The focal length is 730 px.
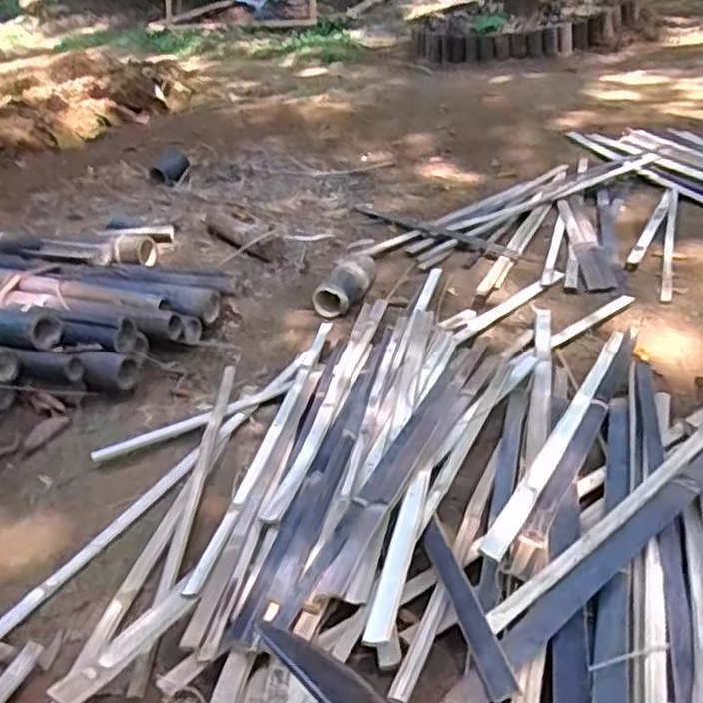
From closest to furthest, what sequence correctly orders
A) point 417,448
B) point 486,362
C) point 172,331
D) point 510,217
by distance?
1. point 417,448
2. point 486,362
3. point 172,331
4. point 510,217

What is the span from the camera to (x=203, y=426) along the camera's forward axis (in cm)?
143.8

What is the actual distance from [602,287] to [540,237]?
1.224 feet

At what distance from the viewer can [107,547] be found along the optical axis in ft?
3.90

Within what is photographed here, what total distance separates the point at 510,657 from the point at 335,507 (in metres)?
0.34

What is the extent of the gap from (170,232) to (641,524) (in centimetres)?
190.2

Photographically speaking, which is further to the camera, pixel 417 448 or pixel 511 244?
pixel 511 244

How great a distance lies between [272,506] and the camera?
111.2 centimetres

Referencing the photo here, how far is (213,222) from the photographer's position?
255.0 cm

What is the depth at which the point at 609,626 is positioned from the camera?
2.859ft

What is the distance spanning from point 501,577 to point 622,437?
0.39 meters

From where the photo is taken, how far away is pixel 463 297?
1.87 m

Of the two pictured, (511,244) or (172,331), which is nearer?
(172,331)

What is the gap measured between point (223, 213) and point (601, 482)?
1.86 meters

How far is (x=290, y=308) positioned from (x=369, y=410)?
774mm

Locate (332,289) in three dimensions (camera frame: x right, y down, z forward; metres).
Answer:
(-0.049, -0.158, 1.865)

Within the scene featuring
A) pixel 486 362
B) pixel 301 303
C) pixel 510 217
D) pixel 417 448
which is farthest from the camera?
pixel 510 217

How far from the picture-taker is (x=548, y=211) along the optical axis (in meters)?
2.31

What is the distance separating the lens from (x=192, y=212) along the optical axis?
8.901ft

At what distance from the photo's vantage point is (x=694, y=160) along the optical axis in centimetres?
253.0

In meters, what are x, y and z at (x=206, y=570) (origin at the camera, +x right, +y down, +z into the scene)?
(-0.202, 0.305, 1.023)

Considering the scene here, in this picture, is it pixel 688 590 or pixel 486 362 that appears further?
pixel 486 362

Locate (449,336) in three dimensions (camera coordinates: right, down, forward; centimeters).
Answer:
(21.7, -3.4, 161.9)
